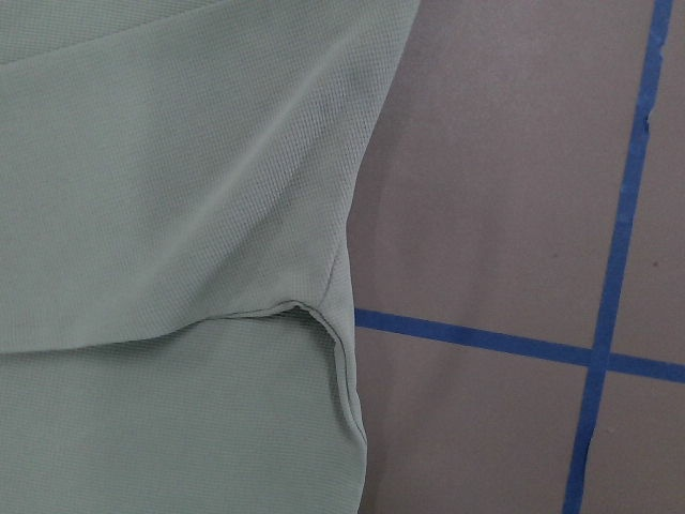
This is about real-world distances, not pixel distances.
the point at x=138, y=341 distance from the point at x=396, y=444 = 15.1 centimeters
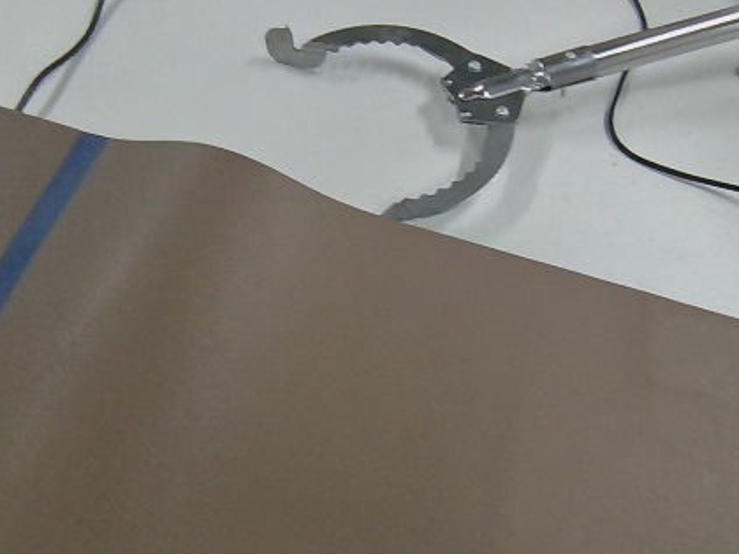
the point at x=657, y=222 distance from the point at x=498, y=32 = 16.1 centimeters
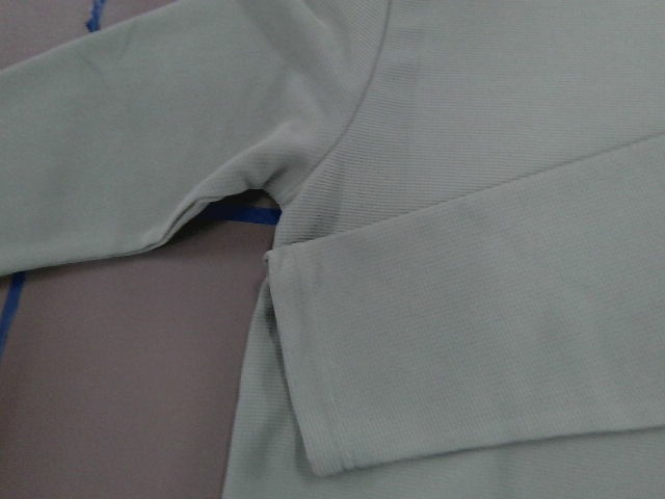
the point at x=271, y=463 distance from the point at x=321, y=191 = 15.0 centimeters
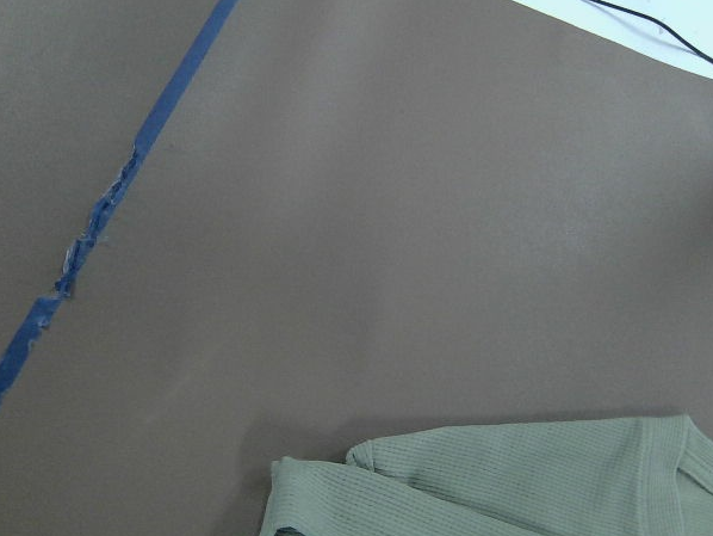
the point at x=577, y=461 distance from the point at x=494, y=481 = 4.4 centimeters
